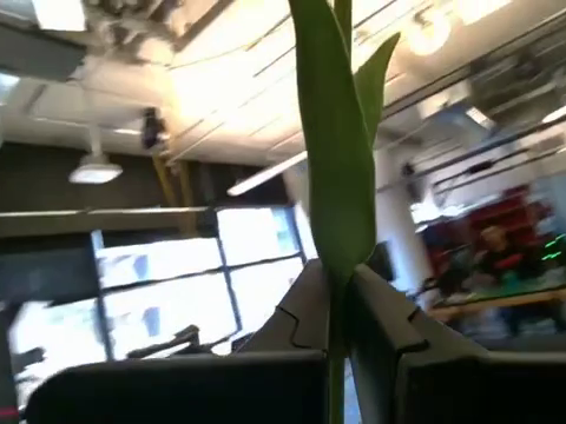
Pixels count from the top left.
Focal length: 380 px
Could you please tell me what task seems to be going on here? The gripper seems to be holding and handling a green plant stem.
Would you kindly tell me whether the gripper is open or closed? The gripper is closed around the green stem.
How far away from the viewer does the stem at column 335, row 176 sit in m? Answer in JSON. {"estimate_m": 0.09}
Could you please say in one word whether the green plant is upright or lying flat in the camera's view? Upright
